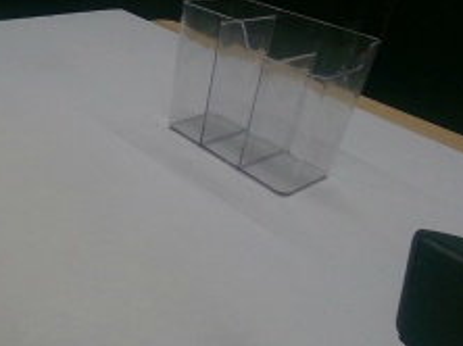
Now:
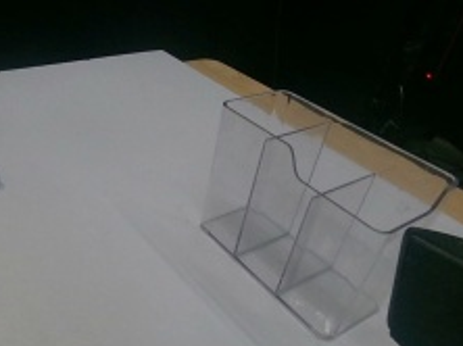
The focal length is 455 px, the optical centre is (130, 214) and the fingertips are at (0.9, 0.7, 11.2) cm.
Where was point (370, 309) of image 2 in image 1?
[320, 176]
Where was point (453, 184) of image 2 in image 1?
[379, 44]
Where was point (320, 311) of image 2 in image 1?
[278, 178]
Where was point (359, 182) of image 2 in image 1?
[305, 55]
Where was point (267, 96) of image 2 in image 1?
[221, 1]
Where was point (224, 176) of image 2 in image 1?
[186, 75]
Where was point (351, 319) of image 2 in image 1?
[305, 182]
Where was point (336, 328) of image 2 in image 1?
[293, 187]
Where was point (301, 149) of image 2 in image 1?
[253, 34]
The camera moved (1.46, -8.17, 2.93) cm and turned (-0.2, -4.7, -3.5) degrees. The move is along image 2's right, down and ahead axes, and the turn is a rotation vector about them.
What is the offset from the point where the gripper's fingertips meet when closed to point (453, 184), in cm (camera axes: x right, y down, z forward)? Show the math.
Same point in image 1: (379, 44)
Lens distortion: small
Corrected for the turn = (379, 44) rotated by (0.2, 4.7, 3.5) degrees = (441, 51)
Disparity in y = 51 - 184 = -133 px
Pixels from centre = 51 - 214 = -163 px
Depth = (focal length × move down - pixels from centre × move ahead) / disparity = (455 × (-8.17) - (-163) × 2.93) / (-133) = (-3717.35 - (-477.59)) / (-133) = -3239.76 / (-133) = 24.4 cm
Right of the camera ≈ 17.5 cm
Down from the camera ≈ -1.6 cm
From the fingertips = (right, down, depth) - fingertips = (17.5, -1.6, 24.4) - (0.9, 0.7, 11.2) = (16.6, -2.3, 13.2) cm
Between the fingers? no
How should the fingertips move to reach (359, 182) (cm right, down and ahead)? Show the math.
Same point in image 1: (305, 55)
Lens distortion: small
Corrected for the turn = (305, 55) rotated by (0.2, 4.7, 3.5) degrees = (360, 60)
Disparity in y = 60 - 182 = -122 px
Pixels from centre = 60 - 214 = -154 px
Depth = (focal length × move down - pixels from centre × move ahead) / disparity = (455 × (-8.17) - (-154) × 2.93) / (-122) = (-3717.35 - (-451.22)) / (-122) = -3266.13 / (-122) = 26.8 cm
Right of the camera = (x - centre x) × depth / focal length = (359 - 130) × 26.8 / 455 = 13.5 cm
Down from the camera = (y - centre y) × depth / focal length = (182 - 214) × 26.8 / 455 = -1.9 cm
From the fingertips = (right, down, depth) - fingertips = (13.5, -1.9, 26.8) - (0.9, 0.7, 11.2) = (12.6, -2.6, 15.6) cm
Between the fingers? no
